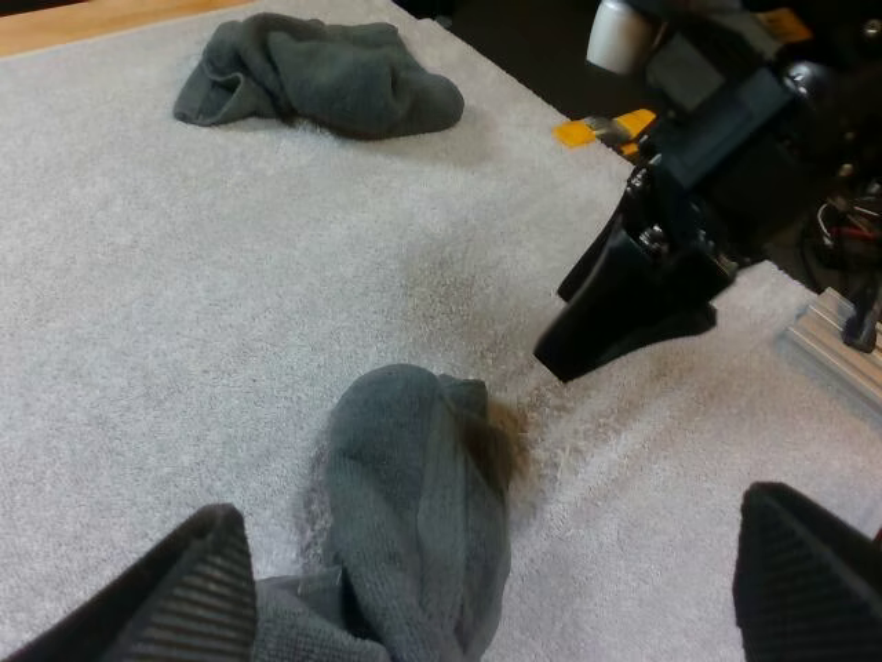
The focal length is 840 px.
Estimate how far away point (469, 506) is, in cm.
43.8
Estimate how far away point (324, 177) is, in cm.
59.6
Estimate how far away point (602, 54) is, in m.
0.312
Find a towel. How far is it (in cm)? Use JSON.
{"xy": [353, 79], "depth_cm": 59.7}
